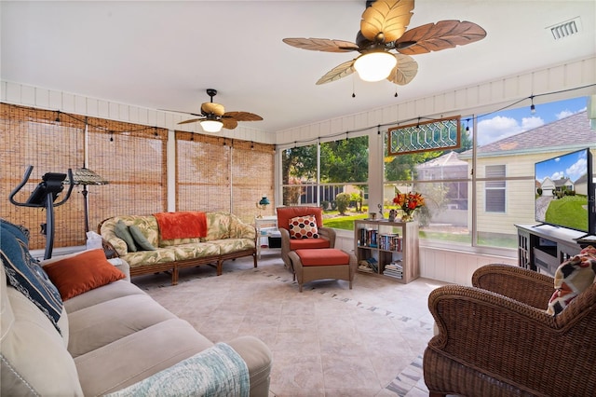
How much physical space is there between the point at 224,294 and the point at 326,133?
3492mm

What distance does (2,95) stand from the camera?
3400 millimetres

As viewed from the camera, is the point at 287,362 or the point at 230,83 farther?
the point at 230,83

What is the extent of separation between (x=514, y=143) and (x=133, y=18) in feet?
14.0

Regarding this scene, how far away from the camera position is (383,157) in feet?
15.1

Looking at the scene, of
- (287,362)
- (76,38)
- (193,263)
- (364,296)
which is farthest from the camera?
(193,263)

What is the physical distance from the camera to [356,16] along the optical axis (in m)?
2.20

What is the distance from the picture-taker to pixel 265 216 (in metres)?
6.06

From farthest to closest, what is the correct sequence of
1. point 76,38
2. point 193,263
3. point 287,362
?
point 193,263
point 76,38
point 287,362

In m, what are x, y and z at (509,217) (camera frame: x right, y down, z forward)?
(2.68, 0.24, 3.49)

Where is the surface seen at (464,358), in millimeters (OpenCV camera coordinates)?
(809, 777, 1342)

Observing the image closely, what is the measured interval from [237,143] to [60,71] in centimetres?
295

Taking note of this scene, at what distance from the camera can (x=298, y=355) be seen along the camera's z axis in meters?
2.05

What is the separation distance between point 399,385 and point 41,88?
17.0 feet

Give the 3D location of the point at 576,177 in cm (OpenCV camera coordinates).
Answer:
(209, -16, 206)

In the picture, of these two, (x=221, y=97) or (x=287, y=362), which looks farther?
(x=221, y=97)

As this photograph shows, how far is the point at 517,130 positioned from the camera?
11.3 ft

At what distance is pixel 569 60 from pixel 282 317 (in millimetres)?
4027

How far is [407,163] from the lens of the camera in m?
4.36

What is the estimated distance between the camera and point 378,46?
186 cm

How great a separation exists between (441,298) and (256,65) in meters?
2.80

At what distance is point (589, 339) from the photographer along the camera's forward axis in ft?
3.39

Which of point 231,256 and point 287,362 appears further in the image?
point 231,256
